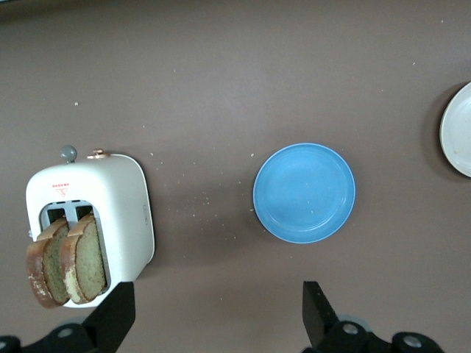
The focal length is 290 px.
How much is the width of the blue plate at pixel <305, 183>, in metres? 0.198 m.
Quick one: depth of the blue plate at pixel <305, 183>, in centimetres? 56.4 cm.
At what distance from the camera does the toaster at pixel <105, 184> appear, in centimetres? 40.9 cm.
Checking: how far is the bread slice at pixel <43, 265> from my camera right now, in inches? 14.0 in.
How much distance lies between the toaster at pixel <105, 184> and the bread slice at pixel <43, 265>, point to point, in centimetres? 12.7 cm.
